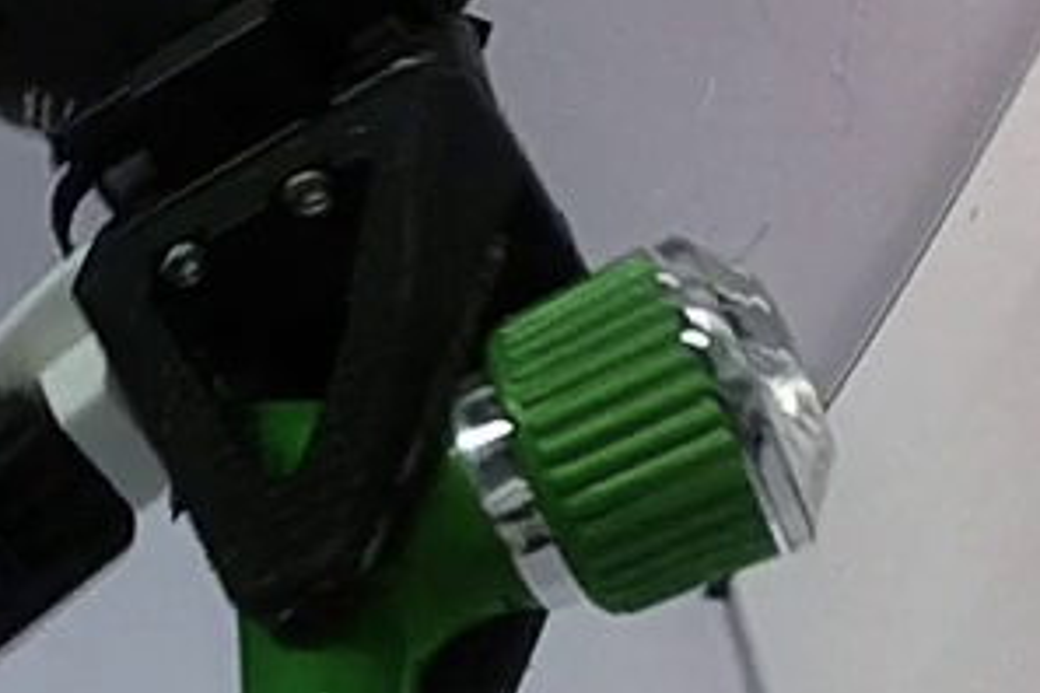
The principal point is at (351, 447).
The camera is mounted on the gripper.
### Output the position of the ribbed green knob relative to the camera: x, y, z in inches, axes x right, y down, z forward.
1.1, 0.0, 4.8

